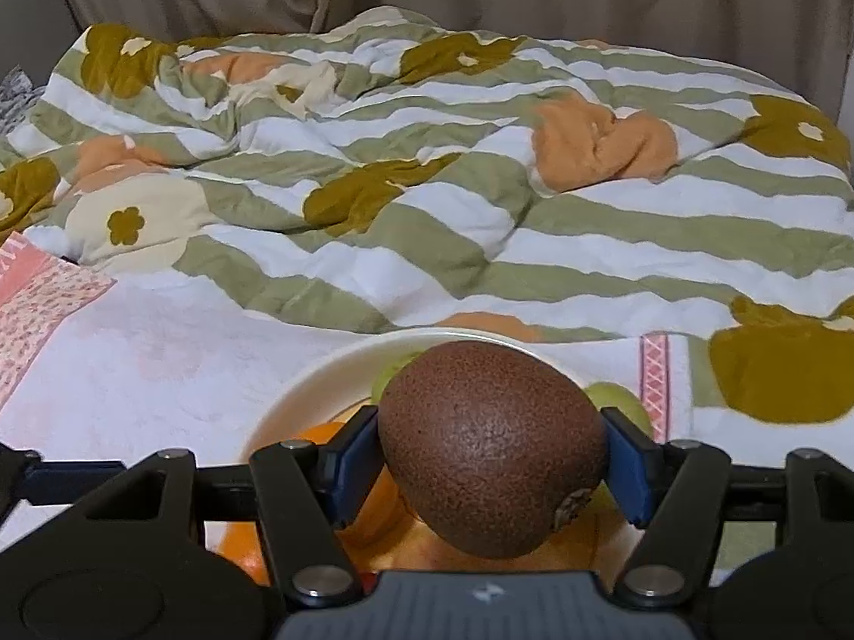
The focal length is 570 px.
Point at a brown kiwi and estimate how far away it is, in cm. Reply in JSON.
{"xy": [493, 445], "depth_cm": 11.1}
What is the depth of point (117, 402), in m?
0.320
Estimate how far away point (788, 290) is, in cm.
59.1
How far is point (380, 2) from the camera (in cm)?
126.8
